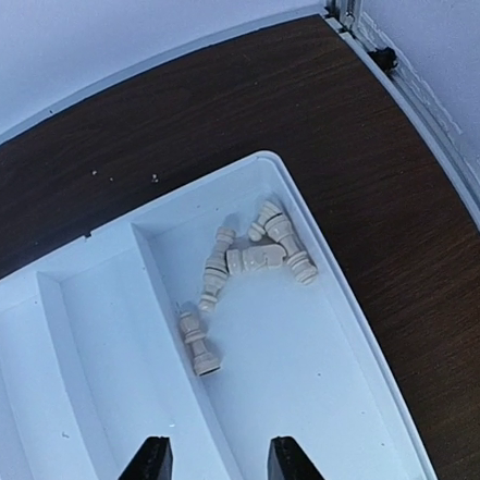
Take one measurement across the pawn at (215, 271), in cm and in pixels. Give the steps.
Real size: about 5.7 cm
Edges: (208, 311), (224, 228)
Size in pixels = sqrt((224 - 208)^2 + (311 - 228)^2) = 85 px
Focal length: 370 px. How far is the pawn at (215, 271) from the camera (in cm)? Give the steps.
Distance from the camera = focal length * real size / size in pixels = 370 * 5.7 / 85 = 24.8 cm
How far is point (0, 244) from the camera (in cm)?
30.3
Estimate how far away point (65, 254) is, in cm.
24.3
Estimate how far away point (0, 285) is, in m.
0.240
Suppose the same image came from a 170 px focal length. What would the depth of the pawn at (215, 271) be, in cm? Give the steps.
Distance from the camera = focal length * real size / size in pixels = 170 * 5.7 / 85 = 11.4 cm
